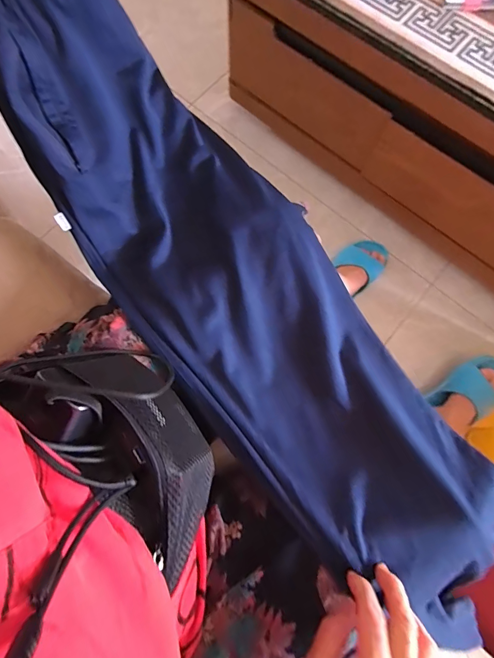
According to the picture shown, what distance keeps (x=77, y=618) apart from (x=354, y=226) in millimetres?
917

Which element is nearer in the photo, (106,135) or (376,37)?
(106,135)

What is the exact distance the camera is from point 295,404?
43.6cm

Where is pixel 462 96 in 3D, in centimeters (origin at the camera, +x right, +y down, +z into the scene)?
(32.4, -35.8, 53.9)

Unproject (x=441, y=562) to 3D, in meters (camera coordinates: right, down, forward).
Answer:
(0.181, 0.213, 0.397)

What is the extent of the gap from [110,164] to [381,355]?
39.5cm

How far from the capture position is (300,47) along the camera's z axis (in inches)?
26.26

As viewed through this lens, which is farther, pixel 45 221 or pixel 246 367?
pixel 45 221

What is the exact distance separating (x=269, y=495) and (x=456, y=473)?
7.56 inches

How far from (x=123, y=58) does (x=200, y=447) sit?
0.426m

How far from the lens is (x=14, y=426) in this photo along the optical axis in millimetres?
235

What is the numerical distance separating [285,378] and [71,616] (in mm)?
281

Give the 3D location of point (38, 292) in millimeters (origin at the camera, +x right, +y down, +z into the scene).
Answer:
(-286, -55, 490)

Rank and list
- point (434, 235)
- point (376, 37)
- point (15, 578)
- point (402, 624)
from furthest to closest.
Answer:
1. point (434, 235)
2. point (376, 37)
3. point (402, 624)
4. point (15, 578)

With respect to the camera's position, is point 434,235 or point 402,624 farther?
point 434,235

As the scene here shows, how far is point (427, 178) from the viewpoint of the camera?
2.284 feet

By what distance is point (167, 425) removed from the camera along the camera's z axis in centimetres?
33.8

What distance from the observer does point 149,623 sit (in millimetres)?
258

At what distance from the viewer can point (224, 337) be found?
432 millimetres

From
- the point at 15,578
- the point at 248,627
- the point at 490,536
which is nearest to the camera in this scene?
the point at 15,578

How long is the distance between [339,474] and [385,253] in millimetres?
612

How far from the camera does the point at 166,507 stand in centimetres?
30.7

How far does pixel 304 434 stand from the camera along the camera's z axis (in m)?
0.428
